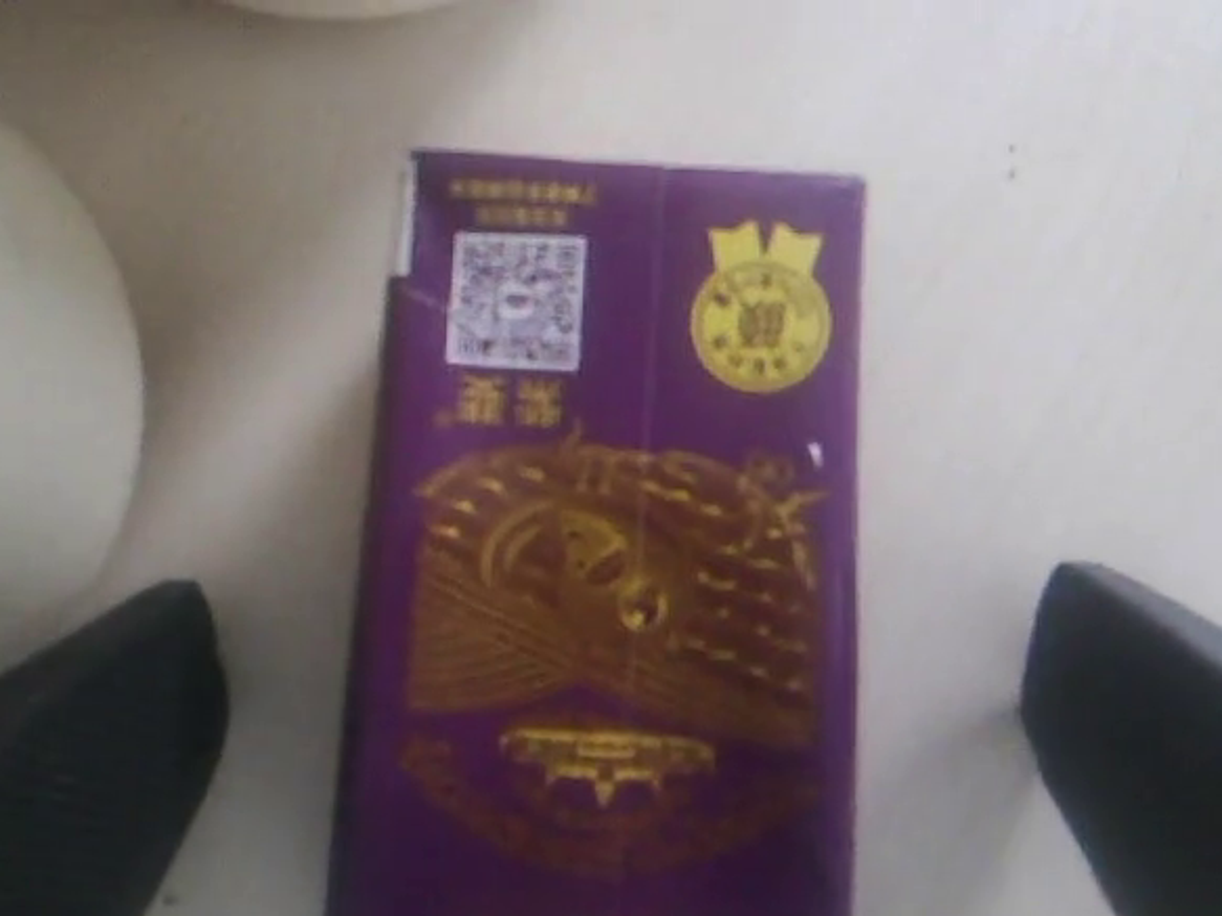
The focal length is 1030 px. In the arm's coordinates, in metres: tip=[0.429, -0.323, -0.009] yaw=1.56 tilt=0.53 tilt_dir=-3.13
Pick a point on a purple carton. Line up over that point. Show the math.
Purple carton: pixel (619, 566)
Where the gripper would land: (639, 731)
Offset right in the picture ≈ -0.001 m
Offset up in the picture ≈ 0.017 m
Picture right, in the arm's axes = (cos(yaw), sin(yaw)) = (cos(1.56), sin(1.56)) = (0.011, 1.000)
Picture up, in the arm's axes = (-sin(yaw), cos(yaw)) = (-1.000, 0.011)
Move = offset right × picture right + offset up × picture up = -0.001 × (0.011, 1.000) + 0.017 × (-1.000, 0.011) = (-0.017, -0.001) m
Goal = tip + move = (0.429, -0.323) + (-0.017, -0.001) = (0.412, -0.324) m
Length of the move = √((-0.017)² + (-0.001)²) = 0.017 m
Lined up already (within 0.02 m)? 0.017 < 0.02, so yes
